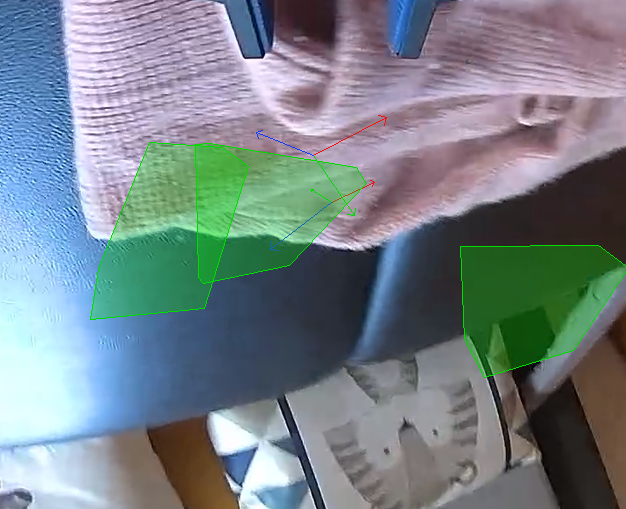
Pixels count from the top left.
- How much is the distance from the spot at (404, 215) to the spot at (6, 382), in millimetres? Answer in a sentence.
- The segment joining the spot at (404, 215) and the spot at (6, 382) has a length of 282 mm.
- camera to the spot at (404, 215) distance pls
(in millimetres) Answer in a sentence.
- The spot at (404, 215) appears at a camera distance of 253 mm.
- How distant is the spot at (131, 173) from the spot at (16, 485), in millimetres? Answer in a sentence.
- Going straight from the spot at (16, 485) to the spot at (131, 173) covers 691 mm.
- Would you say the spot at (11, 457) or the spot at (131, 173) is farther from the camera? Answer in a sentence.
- Of the spot at (11, 457) and the spot at (131, 173), the one with the larger depth is the spot at (11, 457).
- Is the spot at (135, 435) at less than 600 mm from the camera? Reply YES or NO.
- NO
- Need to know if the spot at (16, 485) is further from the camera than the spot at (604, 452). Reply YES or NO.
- NO
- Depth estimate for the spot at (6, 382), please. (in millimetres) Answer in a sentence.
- The scene depth at the spot at (6, 382) is 316 mm.
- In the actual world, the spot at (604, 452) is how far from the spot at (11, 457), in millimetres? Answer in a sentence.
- Taking depth into account, the spot at (604, 452) and the spot at (11, 457) are 1318 mm apart.
